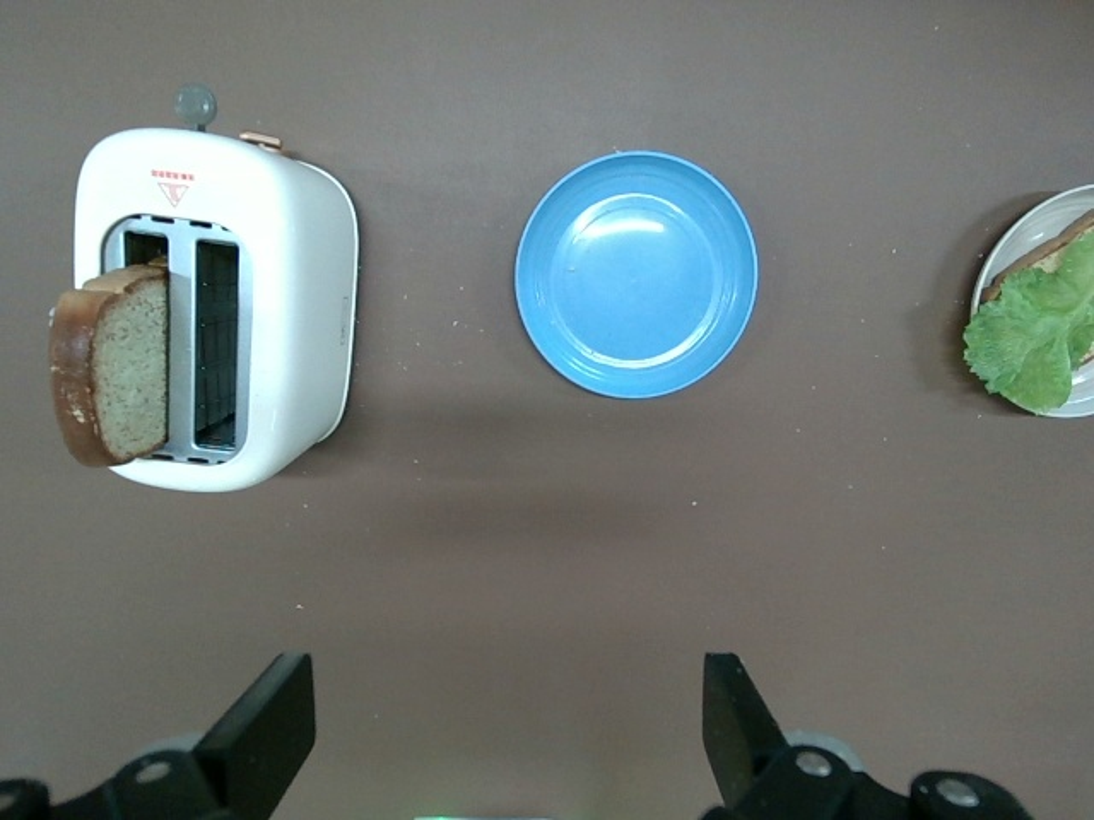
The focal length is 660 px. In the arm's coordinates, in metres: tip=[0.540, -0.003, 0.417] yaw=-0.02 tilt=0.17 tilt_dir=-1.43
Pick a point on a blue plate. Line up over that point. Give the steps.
Blue plate: pixel (636, 257)
Where the gripper would land: (526, 367)
Error right in the picture ≈ 0.094 m
Error up in the picture ≈ 0.091 m
Picture right, in the arm's axes = (cos(yaw), sin(yaw)) = (cos(-0.02), sin(-0.02)) = (1.000, -0.020)
Picture up, in the arm's axes = (-sin(yaw), cos(yaw)) = (0.020, 1.000)
Move = error right × picture right + error up × picture up = 0.094 × (1.000, -0.020) + 0.091 × (0.020, 1.000) = (0.096, 0.089) m
New position = tip + move = (0.540, -0.003) + (0.096, 0.089) = (0.636, 0.086) m
Distance to move = √(0.096² + 0.089²) = 0.131 m
Lined up to begin with (within 0.02 m)? 0.131 ≥ 0.02, so no
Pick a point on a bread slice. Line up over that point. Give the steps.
Bread slice: pixel (108, 333)
Where the gripper would land: (526, 367)
Error right in the picture ≈ -0.215 m
Error up in the picture ≈ 0.063 m
Picture right, in the arm's axes = (cos(yaw), sin(yaw)) = (cos(-0.02), sin(-0.02)) = (1.000, -0.020)
Picture up, in the arm's axes = (-sin(yaw), cos(yaw)) = (0.020, 1.000)
Move = error right × picture right + error up × picture up = -0.215 × (1.000, -0.020) + 0.063 × (0.020, 1.000) = (-0.214, 0.067) m
New position = tip + move = (0.540, -0.003) + (-0.214, 0.067) = (0.326, 0.064) m
Distance to move = √((-0.214)² + 0.067²) = 0.224 m
Lined up to begin with (within 0.02 m)? 0.224 ≥ 0.02, so no
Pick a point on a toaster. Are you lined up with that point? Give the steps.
Toaster: pixel (252, 226)
Where the gripper would land: (526, 367)
Error right in the picture ≈ -0.157 m
Error up in the picture ≈ 0.117 m
Picture right, in the arm's axes = (cos(yaw), sin(yaw)) = (cos(-0.02), sin(-0.02)) = (1.000, -0.020)
Picture up, in the arm's axes = (-sin(yaw), cos(yaw)) = (0.020, 1.000)
Move = error right × picture right + error up × picture up = -0.157 × (1.000, -0.020) + 0.117 × (0.020, 1.000) = (-0.155, 0.120) m
New position = tip + move = (0.540, -0.003) + (-0.155, 0.120) = (0.385, 0.117) m
Distance to move = √((-0.155)² + 0.120²) = 0.196 m
Lined up (within 0.02 m)? 0.196 ≥ 0.02, so no
